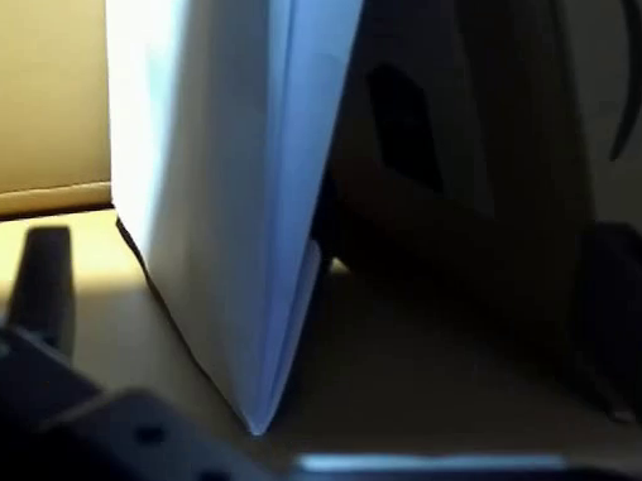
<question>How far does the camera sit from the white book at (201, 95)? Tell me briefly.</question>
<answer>24.6 centimetres.</answer>
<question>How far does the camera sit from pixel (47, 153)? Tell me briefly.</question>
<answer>44.0 centimetres.</answer>
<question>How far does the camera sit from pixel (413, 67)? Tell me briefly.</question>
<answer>29.0 centimetres.</answer>
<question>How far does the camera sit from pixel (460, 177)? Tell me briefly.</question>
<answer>28.4 centimetres.</answer>
